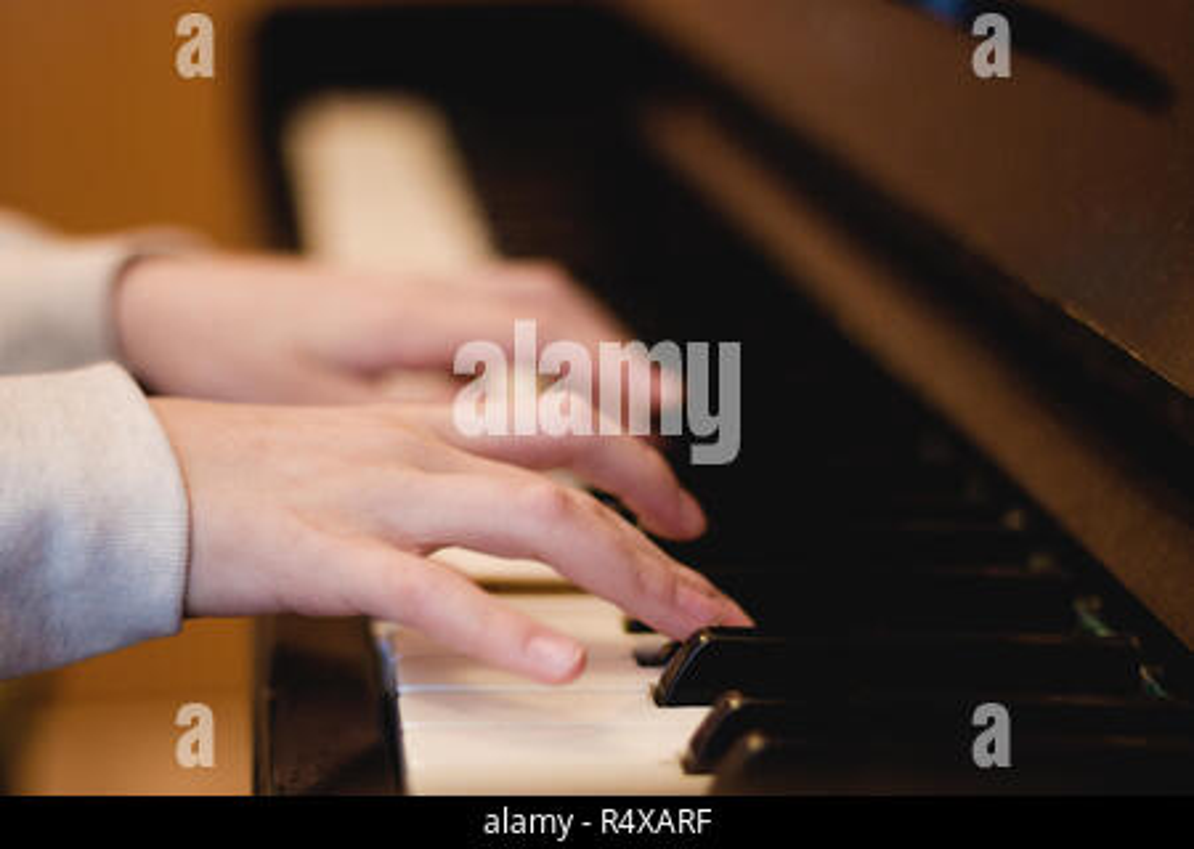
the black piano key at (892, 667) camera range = 39.9 cm
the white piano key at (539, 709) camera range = 40.4 cm
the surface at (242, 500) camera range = 42.1 cm
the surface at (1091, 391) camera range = 46.8 cm
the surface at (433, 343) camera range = 55.0 cm
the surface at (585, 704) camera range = 40.4 cm
